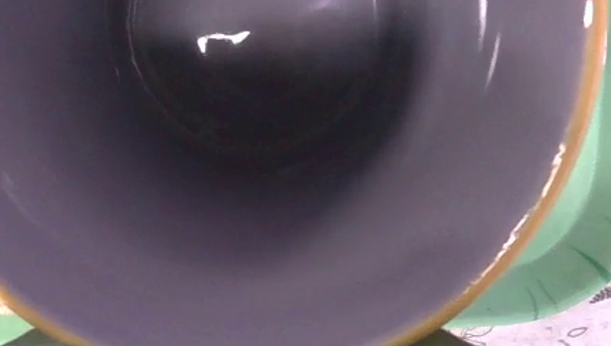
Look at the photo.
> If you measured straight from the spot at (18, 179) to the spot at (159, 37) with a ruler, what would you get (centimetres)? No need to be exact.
Roughly 6 cm
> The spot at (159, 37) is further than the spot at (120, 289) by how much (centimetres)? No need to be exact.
Roughly 6 cm
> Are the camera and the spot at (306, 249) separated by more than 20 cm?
No
